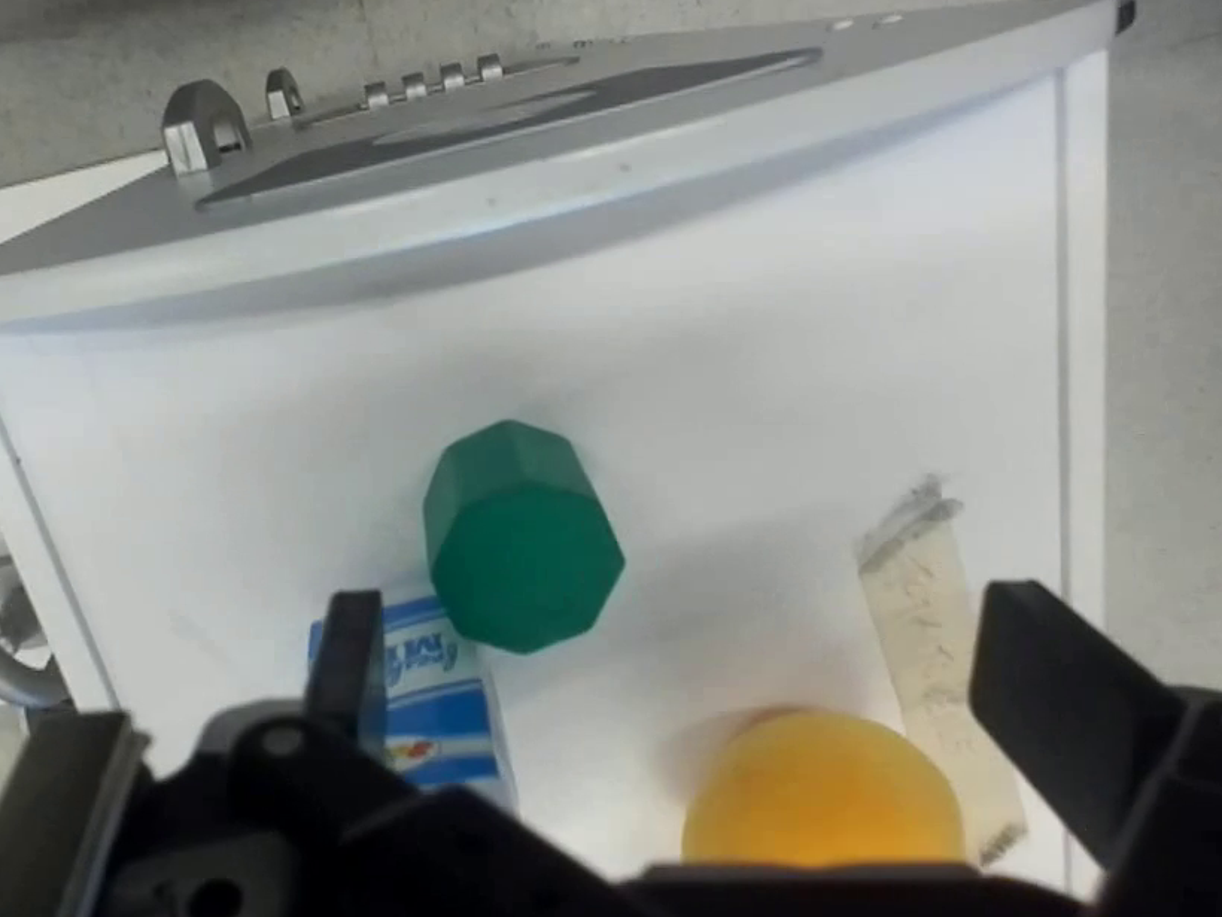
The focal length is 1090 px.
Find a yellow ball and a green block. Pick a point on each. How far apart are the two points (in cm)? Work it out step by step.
Yellow ball: pixel (823, 793), depth ≈ 24.1 cm
Green block: pixel (525, 550), depth ≈ 22.2 cm
Offset across the image ≈ 8.6 cm
Depth offset = 24.1 − 22.2 = 1.9 cm
Straight-line distance = √(offset across the image² + depth offset²) = √(8.6² + 1.9²) = 8.8 cm
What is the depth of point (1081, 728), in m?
0.134
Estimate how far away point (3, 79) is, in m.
0.968
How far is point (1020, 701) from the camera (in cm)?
14.9
